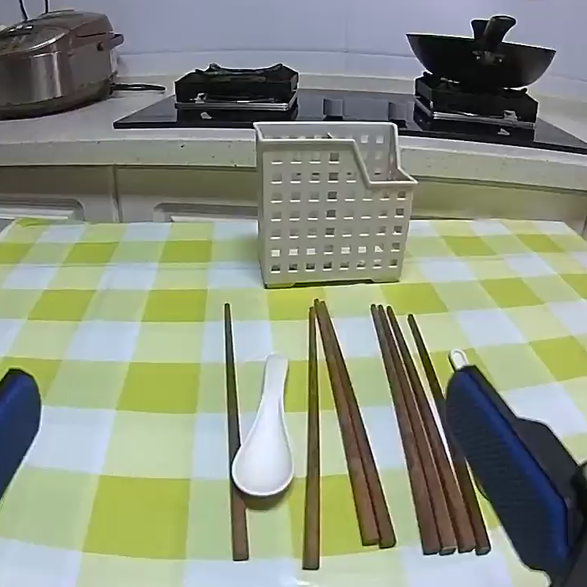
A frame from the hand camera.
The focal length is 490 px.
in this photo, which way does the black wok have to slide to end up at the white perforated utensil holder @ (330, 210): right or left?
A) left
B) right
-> A)
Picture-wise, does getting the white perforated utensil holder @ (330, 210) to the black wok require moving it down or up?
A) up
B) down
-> A)
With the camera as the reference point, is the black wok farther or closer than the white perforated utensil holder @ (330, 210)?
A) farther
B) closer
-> A)
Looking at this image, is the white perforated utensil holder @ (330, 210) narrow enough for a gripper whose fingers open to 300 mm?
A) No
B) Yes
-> B)
